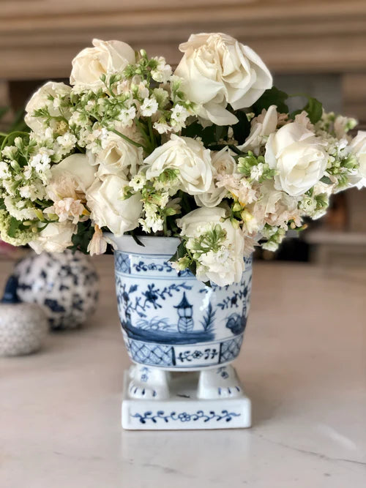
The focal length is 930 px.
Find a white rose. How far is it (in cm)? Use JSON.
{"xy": [221, 75], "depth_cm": 87.1}
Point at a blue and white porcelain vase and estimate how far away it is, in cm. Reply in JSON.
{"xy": [179, 341], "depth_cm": 97.9}
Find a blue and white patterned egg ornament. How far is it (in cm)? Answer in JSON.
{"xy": [59, 286], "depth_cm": 133.1}
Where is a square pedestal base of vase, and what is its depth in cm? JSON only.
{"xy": [184, 407], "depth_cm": 99.1}
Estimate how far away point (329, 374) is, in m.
1.17
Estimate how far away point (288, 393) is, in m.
1.10
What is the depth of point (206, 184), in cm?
86.1
